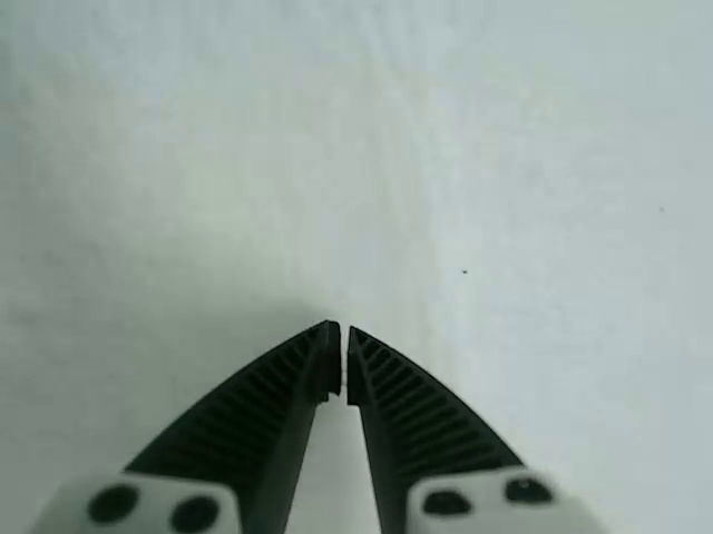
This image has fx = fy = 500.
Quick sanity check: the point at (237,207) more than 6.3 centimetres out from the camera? Yes
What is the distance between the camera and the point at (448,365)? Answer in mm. 136 millimetres
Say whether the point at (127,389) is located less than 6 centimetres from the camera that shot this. No
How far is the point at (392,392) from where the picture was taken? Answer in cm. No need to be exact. 10 centimetres
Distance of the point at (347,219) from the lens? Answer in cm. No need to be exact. 13 centimetres
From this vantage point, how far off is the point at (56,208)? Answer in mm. 127 millimetres
